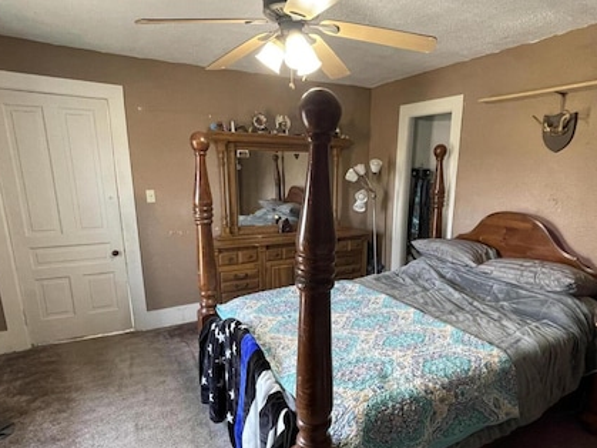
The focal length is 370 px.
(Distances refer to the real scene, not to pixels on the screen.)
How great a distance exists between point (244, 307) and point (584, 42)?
8.89 feet

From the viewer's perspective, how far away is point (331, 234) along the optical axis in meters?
1.00

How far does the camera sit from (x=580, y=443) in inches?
71.9

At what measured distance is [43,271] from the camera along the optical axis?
3139 millimetres

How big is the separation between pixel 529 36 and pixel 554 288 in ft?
5.63

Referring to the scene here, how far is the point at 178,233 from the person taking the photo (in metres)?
3.55

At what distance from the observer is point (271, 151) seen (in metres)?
3.63

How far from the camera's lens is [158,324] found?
3.53m

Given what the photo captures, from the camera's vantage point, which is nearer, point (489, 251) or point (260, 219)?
point (489, 251)

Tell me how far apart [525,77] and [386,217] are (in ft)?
6.08

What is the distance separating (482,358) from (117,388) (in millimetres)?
2308

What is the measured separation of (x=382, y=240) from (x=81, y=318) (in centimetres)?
306

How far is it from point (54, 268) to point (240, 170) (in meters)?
1.75

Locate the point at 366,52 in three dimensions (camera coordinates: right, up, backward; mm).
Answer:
(546, 1319, -2939)

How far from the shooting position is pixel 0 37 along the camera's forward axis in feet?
9.34

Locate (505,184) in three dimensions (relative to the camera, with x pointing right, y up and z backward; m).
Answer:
(1.63, 0.30, -2.82)

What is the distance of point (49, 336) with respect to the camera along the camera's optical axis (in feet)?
10.5

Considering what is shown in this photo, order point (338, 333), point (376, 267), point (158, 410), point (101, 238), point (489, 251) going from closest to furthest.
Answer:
point (338, 333), point (158, 410), point (489, 251), point (101, 238), point (376, 267)

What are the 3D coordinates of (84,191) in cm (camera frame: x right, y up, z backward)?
(-174, 24, -319)

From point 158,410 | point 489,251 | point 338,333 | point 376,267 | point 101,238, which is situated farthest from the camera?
point 376,267

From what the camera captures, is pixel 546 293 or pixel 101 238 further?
pixel 101 238

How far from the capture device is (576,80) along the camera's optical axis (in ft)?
7.77
